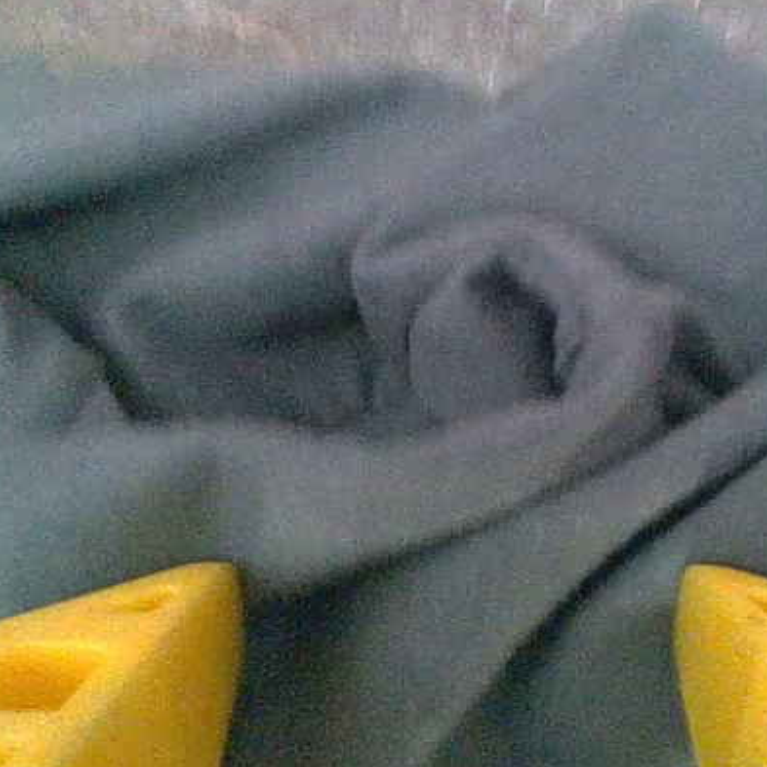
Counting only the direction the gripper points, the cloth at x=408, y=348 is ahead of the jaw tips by 50 millimeters.
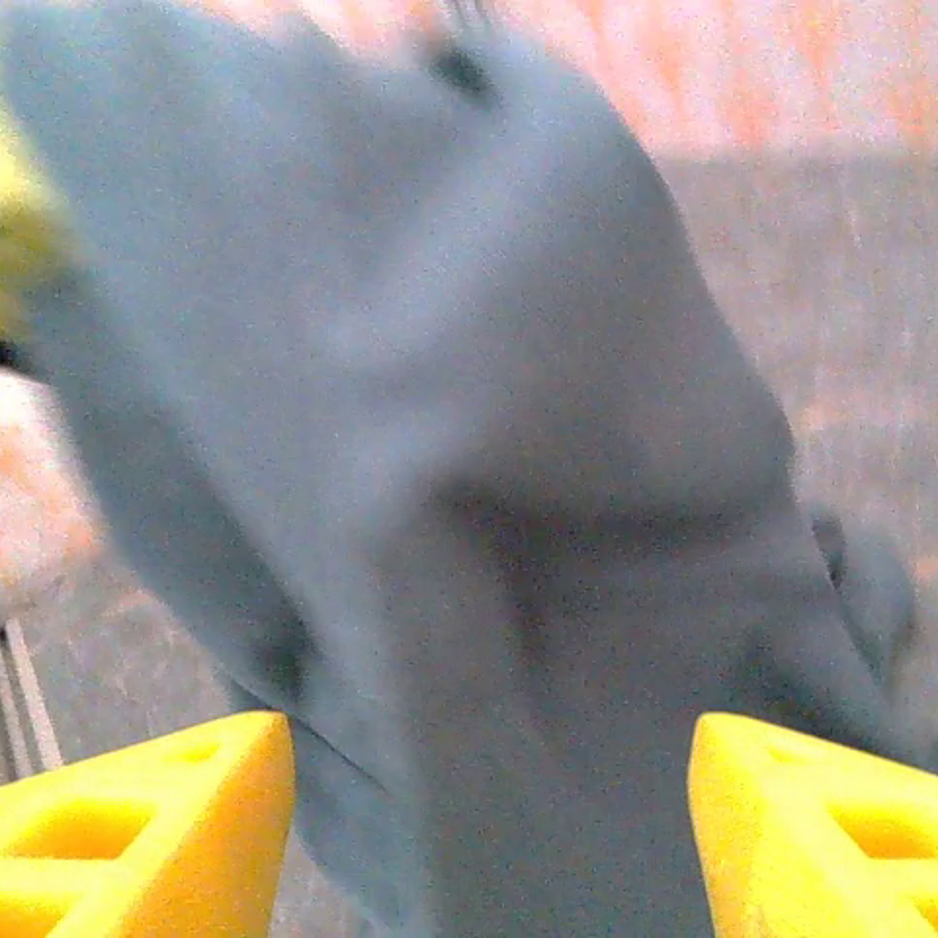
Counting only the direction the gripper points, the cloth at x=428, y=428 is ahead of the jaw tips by 29 millimeters.
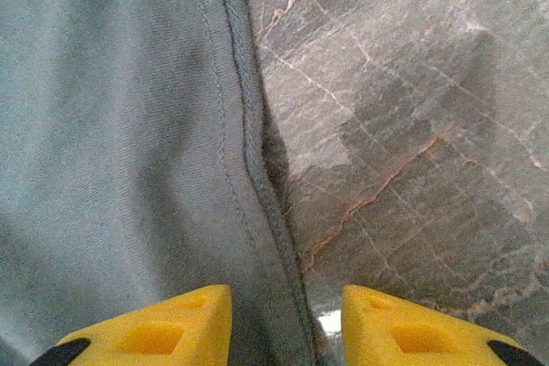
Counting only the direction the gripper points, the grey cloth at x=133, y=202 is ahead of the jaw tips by 24 millimeters.
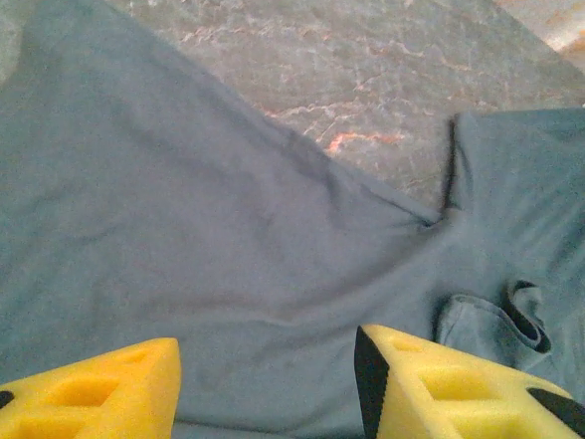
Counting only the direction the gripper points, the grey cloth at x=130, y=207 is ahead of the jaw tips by 148 millimeters.
